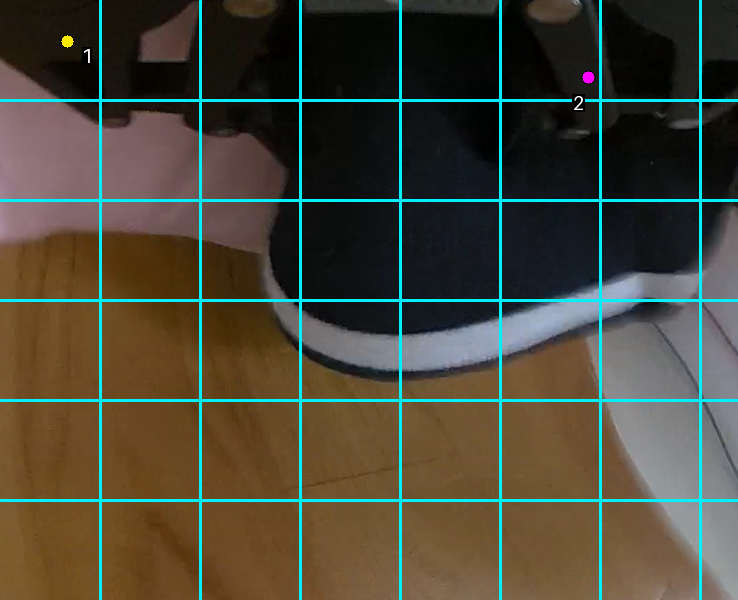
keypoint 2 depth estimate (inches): 3
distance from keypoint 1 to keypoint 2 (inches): 3
